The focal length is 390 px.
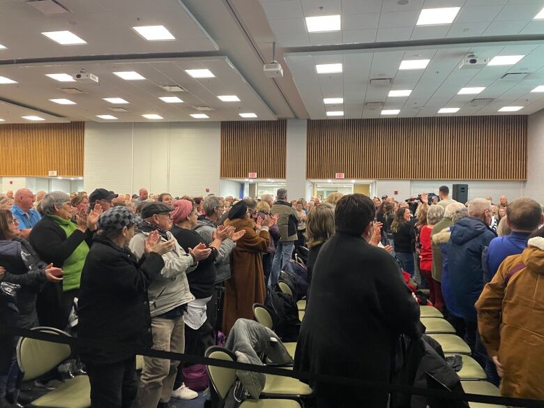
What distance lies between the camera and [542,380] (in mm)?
1862

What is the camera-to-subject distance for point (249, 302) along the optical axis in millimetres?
4164

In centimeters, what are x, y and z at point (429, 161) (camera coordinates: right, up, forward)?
(596, 161, 1469)

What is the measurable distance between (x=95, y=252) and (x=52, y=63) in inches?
347

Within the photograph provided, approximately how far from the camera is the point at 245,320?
2.73m

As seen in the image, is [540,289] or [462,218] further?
[462,218]

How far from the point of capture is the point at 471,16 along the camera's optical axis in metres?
6.38

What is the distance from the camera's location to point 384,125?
49.0ft

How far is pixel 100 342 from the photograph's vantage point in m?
2.05

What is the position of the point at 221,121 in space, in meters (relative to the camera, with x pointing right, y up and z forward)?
(-2.06, 3.38, 15.82)

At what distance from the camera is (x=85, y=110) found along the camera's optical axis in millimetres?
14000

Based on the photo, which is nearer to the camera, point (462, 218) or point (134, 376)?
point (134, 376)

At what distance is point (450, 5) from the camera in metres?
6.07

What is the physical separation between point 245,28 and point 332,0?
2.65 meters

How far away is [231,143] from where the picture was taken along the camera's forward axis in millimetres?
16047

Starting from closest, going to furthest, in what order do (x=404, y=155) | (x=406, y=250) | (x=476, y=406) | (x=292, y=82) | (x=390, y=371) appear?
(x=390, y=371) → (x=476, y=406) → (x=406, y=250) → (x=292, y=82) → (x=404, y=155)

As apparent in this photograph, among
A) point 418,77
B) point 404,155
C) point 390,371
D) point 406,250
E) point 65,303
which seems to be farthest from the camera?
point 404,155

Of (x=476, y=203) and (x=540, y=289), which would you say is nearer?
(x=540, y=289)

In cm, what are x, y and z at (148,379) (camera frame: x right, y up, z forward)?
(-85, -121, 269)

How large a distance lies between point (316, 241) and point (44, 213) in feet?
8.15

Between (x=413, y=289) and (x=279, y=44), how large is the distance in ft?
18.5

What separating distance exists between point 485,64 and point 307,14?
14.2ft

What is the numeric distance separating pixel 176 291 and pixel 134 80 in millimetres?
8911
